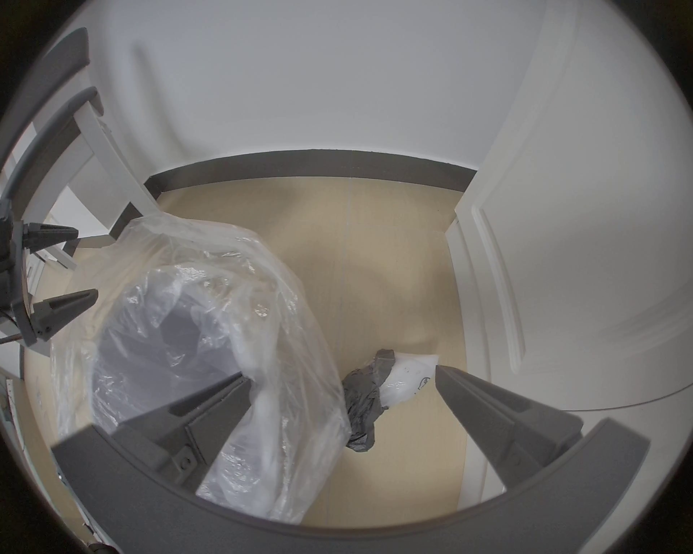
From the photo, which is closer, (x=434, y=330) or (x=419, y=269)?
(x=434, y=330)

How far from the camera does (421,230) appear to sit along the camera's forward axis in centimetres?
46.2

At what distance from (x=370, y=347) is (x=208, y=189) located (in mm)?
720

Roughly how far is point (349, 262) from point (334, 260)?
3.5cm

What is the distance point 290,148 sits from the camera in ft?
1.517

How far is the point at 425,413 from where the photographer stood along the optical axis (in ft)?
0.930

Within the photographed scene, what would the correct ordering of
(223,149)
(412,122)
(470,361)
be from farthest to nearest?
(223,149) > (412,122) > (470,361)

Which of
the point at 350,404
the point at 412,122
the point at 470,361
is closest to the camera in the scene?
the point at 350,404

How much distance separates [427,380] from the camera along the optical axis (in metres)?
0.247

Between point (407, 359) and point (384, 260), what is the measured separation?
225 mm

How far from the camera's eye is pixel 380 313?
36.6 centimetres

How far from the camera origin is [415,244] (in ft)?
1.446

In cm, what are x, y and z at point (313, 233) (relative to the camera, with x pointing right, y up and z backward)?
(-8.0, 10.8, -44.7)

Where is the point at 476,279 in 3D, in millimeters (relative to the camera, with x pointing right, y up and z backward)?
(237, -2, -301)

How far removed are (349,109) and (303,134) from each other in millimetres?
143

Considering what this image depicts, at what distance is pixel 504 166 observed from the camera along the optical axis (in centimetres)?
21.1

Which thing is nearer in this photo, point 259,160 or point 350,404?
point 350,404

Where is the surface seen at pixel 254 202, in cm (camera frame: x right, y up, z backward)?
(-27.2, 22.2, -49.6)

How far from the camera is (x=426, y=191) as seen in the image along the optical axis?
1.750 ft

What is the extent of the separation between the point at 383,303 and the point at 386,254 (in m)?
0.119

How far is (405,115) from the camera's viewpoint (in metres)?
0.363

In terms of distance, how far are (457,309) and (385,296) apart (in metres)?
0.167

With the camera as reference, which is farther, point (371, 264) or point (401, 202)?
point (401, 202)
